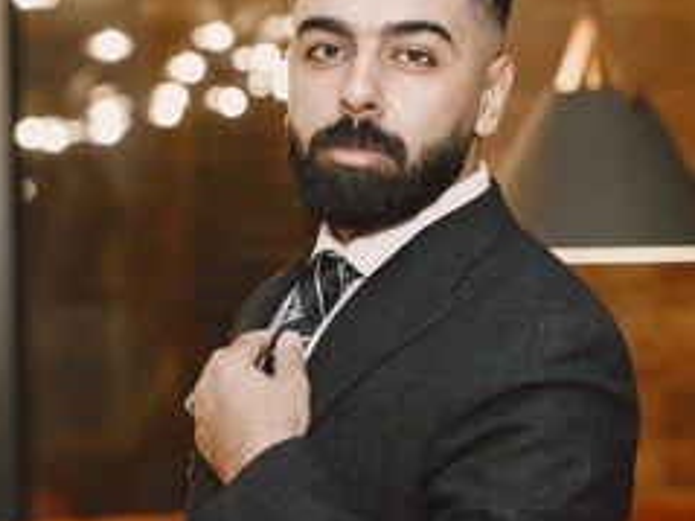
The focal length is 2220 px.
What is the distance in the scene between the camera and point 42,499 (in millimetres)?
5483

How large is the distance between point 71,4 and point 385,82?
4.12 metres

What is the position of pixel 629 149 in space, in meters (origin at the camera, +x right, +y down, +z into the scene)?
(0.54, -0.21, 4.26)

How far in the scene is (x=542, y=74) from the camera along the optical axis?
19.7ft

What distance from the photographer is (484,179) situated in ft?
5.39

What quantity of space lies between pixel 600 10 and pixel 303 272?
4.28m

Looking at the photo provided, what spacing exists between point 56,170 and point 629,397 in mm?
4091

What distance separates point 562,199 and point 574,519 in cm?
280

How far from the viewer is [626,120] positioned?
4.29 m

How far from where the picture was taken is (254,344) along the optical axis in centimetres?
160

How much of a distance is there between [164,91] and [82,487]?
106 cm

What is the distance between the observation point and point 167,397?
5.85 m

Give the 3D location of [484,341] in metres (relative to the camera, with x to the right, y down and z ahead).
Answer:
(0.09, 0.06, 1.52)

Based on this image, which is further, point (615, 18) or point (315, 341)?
point (615, 18)

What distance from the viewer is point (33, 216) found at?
545 cm

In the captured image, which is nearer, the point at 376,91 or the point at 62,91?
the point at 376,91

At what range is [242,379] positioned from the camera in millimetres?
1540

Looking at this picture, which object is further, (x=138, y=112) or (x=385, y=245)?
(x=138, y=112)

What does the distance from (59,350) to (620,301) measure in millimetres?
1454

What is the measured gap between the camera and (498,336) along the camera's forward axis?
1.52m

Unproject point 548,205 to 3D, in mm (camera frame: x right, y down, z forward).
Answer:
(380, -104, 4235)
